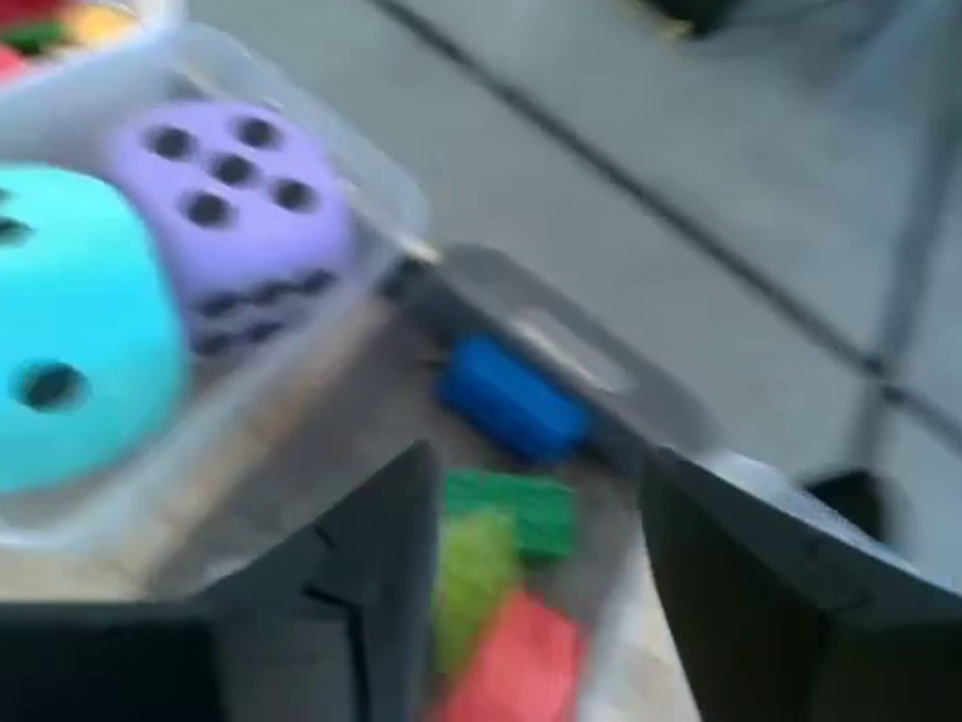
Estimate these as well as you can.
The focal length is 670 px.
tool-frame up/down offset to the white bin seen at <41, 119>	5 centimetres up
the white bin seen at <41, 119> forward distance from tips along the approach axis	16 centimetres
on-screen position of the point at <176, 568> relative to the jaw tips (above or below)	below
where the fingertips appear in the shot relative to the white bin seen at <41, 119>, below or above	below
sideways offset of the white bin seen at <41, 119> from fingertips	17 centimetres to the left
